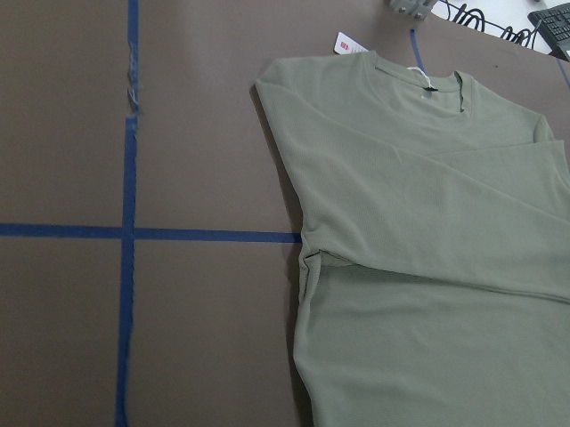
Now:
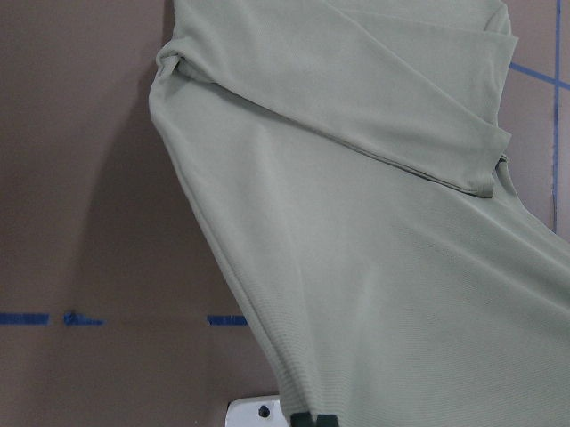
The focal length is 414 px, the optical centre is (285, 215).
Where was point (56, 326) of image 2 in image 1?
out of view
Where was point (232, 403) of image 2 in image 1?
out of view
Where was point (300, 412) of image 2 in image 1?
out of view
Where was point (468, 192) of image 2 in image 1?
out of view
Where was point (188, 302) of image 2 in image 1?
out of view
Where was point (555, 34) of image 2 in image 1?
out of view
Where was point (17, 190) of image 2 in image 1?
out of view
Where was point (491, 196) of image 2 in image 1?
out of view
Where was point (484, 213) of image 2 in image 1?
out of view
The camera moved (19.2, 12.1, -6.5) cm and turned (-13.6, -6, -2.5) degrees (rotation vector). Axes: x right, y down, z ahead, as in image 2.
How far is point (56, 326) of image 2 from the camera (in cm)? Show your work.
Same point in image 1: out of view, so can't triangulate
Estimated depth ≈ 36.2 cm
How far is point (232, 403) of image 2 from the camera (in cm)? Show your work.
Same point in image 1: out of view, so can't triangulate
Estimated depth ≈ 39.7 cm
